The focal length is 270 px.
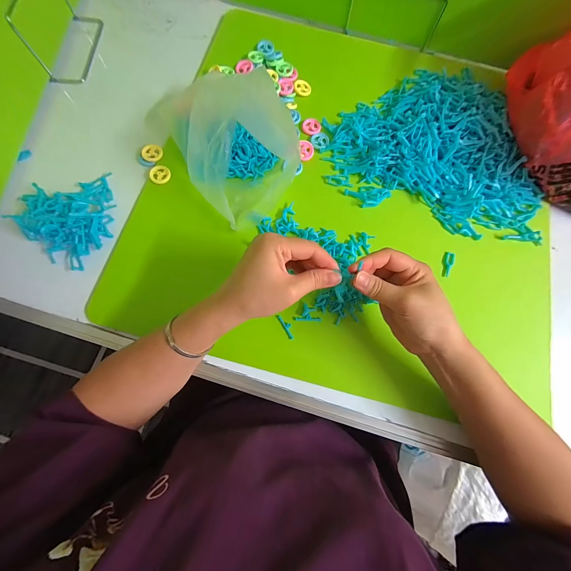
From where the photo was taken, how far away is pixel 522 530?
0.261 meters

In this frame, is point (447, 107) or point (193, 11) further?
point (193, 11)

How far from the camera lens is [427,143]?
388 mm

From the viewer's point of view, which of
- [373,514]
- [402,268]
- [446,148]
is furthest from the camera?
[446,148]

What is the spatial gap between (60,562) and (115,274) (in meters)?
0.272

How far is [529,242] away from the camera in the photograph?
385mm

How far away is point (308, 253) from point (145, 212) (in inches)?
9.81

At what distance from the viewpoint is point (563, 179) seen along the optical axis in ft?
1.203

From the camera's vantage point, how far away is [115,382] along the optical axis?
26.2 centimetres

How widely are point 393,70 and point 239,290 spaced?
524 mm

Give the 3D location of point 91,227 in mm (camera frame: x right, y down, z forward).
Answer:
(-253, -75, 345)

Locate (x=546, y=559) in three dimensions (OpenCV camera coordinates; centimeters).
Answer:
(24.0, 25.3, 24.4)

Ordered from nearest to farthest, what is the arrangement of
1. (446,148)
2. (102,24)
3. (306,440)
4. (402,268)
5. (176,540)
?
(176,540) → (402,268) → (306,440) → (446,148) → (102,24)

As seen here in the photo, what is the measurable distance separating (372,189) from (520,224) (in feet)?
0.737

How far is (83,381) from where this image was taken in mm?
278

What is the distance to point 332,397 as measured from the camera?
33.2 centimetres

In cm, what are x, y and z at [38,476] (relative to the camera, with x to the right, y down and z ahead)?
(-19.3, 14.9, 20.7)

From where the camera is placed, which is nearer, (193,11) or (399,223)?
(399,223)

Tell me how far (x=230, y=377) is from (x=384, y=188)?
35.2 cm

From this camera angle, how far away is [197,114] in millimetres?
312

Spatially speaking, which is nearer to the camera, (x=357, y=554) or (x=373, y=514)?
(x=357, y=554)

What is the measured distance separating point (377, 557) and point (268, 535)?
0.080 m

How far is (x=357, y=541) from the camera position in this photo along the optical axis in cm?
19.7
